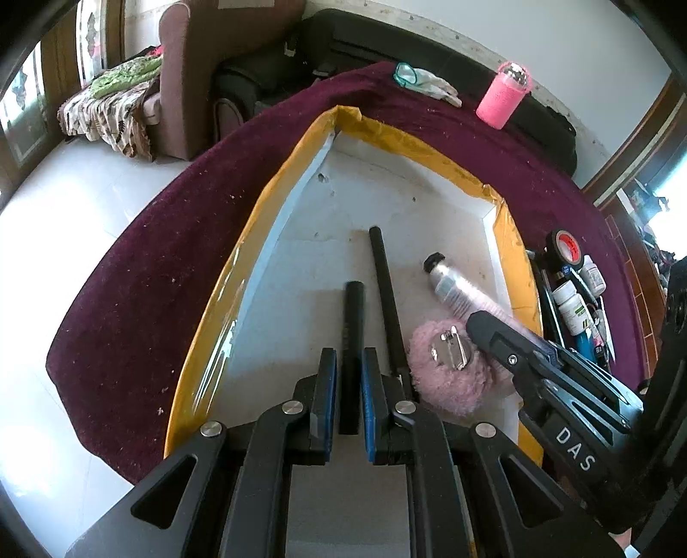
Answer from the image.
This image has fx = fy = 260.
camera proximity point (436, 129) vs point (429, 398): Point (429, 398).
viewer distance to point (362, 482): 10.5 cm.
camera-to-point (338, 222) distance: 17.8 cm.
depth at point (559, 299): 21.8 cm.
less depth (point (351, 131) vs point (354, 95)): Point (351, 131).
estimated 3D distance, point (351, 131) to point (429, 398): 20.9 cm.
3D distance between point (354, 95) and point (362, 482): 40.6 cm.
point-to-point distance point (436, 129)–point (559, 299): 29.9 cm.
